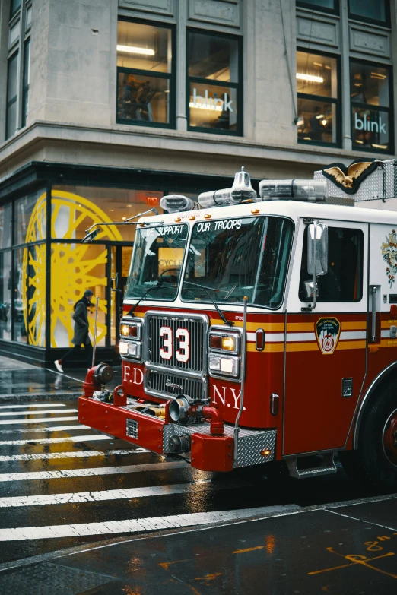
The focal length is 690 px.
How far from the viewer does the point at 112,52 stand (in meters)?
17.3

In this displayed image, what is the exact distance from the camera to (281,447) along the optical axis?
6.10 metres

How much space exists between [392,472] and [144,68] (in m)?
14.0

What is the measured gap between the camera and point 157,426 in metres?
6.26

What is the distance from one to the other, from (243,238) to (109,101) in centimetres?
1194

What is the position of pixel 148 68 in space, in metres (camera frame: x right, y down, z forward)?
(-1.30, -5.98, 18.09)

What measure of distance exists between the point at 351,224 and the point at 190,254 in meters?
1.63

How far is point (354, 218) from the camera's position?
657cm

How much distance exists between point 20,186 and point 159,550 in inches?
584

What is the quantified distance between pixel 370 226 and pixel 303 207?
2.87ft

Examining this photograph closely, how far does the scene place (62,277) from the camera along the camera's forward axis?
17219mm

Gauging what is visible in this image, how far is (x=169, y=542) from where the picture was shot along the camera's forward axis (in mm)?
5289

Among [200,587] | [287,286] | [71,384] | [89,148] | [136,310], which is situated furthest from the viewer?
[89,148]

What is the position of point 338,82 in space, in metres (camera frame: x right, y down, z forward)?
(4.17, -6.39, 20.58)

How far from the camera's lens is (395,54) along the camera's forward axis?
21344 mm

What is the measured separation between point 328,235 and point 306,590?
317cm

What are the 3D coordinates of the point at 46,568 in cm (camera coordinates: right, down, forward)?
(-105, 188, 479)

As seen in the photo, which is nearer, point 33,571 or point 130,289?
point 33,571

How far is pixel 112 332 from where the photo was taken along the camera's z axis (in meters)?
17.9

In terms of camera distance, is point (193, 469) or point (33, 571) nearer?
point (33, 571)

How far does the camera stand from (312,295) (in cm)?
616

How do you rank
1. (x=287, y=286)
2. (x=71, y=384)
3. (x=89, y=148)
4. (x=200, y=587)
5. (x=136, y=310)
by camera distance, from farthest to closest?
(x=89, y=148)
(x=71, y=384)
(x=136, y=310)
(x=287, y=286)
(x=200, y=587)

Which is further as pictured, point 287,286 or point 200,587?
point 287,286
